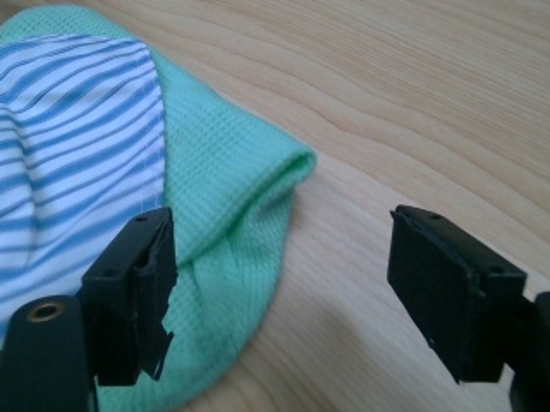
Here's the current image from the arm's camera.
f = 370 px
[request] Looking at this photo, is the spot at (232, 47) farther from the camera than the spot at (183, 143)? Answer yes or no.
[reply] Yes
[request] nearer the camera? the spot at (40, 133) or the spot at (442, 57)
[reply] spot at (40, 133)
[request] Estimate the distance that separates the spot at (442, 57) and the spot at (406, 369). Report lengths in centimetres. Leave out the unit.
[reply] 15.4
[request] The spot at (406, 369) or the spot at (93, 50), which one's closer?
[reply] spot at (406, 369)
[request] How far is the spot at (88, 134) from me, looking through this camera in centimetres? Leave out the unit.
[reply] 13.6
[request] distance the spot at (183, 143) and the spot at (93, 50)
Report lengths in centimetres. Leave out the unit.
[reply] 6.3
